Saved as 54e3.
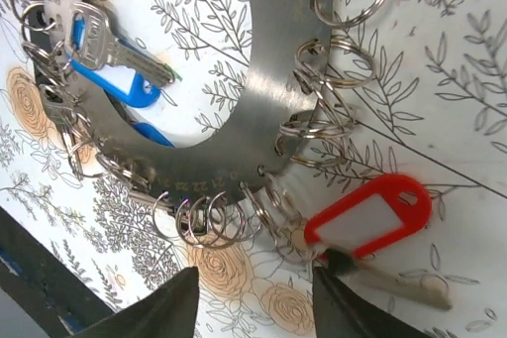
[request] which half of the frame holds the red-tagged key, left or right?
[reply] right
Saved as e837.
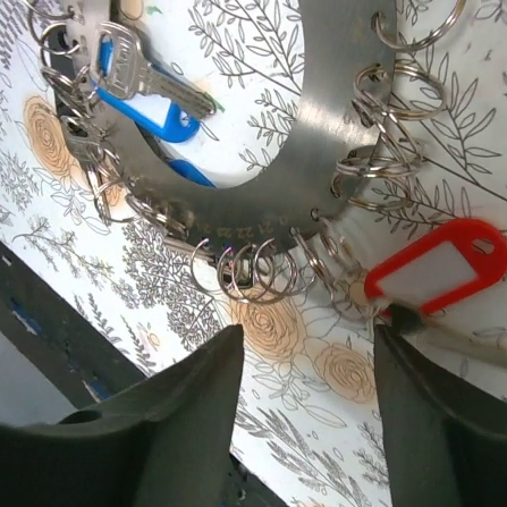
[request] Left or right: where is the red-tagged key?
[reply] right
